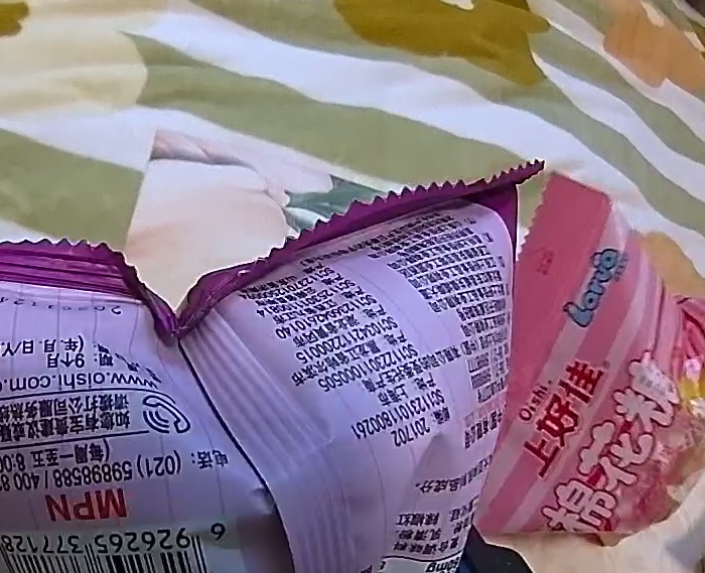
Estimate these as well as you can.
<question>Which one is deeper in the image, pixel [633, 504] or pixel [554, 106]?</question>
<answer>Looks like pixel [554, 106].</answer>
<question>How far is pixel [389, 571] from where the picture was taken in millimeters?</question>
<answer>Estimated at 81mm.</answer>
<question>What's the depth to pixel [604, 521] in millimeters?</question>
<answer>It's about 190mm away.</answer>
